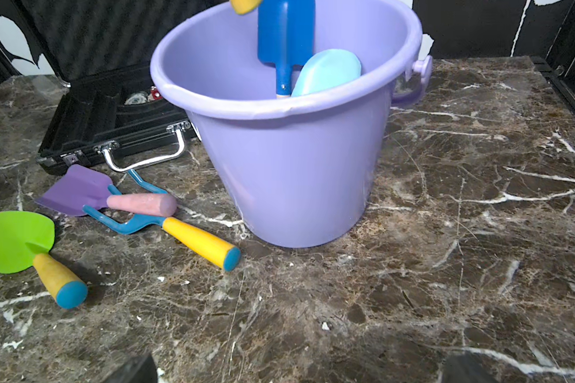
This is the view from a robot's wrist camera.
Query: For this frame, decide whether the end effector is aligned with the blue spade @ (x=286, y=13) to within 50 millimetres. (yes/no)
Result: no
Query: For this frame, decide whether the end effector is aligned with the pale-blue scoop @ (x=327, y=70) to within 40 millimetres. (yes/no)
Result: no
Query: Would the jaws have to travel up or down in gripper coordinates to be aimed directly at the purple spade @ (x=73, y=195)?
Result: down
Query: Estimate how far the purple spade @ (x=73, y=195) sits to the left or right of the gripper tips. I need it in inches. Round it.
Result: 12 inches to the left
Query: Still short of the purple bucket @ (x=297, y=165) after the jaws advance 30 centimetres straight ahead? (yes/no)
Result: no
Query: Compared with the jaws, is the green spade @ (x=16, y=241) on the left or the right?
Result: left
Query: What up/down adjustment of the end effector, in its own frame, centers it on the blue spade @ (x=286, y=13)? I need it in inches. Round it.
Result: 4 inches up
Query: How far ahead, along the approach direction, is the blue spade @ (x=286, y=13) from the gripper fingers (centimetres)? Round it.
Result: 29 centimetres
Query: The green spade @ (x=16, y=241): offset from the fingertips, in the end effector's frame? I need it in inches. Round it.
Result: 13 inches to the left, 4 inches down and 9 inches forward
